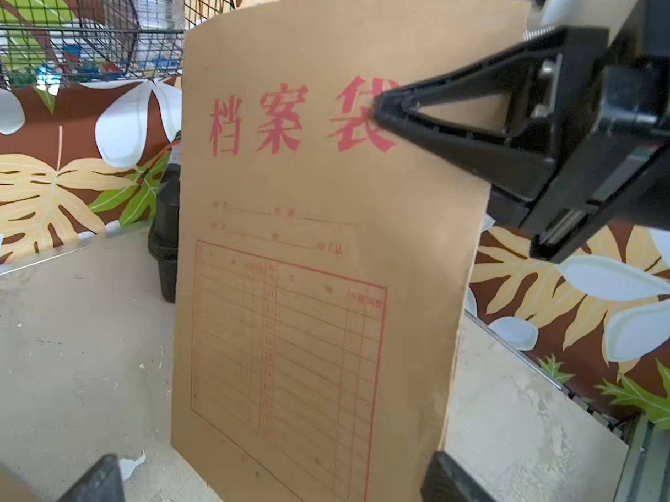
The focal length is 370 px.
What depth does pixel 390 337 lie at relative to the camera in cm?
18.5

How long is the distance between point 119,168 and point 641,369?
83.6cm

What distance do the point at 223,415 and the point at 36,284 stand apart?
0.405 m

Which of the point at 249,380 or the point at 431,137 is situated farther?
the point at 249,380

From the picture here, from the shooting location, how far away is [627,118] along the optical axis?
0.399 feet

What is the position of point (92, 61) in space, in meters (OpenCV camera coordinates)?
(-0.251, -0.183, 0.354)

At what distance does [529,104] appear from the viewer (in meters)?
0.165

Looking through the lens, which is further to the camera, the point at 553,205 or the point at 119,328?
the point at 119,328

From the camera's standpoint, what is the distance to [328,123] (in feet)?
0.660

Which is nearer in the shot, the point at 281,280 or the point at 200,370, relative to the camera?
the point at 281,280

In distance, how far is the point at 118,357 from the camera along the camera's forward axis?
0.423 meters

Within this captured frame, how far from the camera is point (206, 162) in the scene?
24.6cm

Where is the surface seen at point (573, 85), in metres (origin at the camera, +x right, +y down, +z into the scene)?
(0.086, -0.057, 0.154)

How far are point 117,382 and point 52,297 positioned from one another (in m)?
0.162

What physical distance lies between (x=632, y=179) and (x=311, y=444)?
18.1 cm

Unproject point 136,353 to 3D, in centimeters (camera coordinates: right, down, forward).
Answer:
(-25.4, 12.2, 43.4)

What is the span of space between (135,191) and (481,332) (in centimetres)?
63.0

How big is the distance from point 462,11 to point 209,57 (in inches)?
6.05

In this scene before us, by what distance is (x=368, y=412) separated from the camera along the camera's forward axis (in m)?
0.190

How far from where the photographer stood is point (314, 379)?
0.675 feet

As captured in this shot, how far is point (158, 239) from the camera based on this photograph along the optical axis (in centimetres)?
42.6

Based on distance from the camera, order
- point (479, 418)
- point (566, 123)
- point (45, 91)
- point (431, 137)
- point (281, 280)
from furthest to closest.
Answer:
point (479, 418)
point (45, 91)
point (281, 280)
point (431, 137)
point (566, 123)

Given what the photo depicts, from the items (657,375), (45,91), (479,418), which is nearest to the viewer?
(45,91)
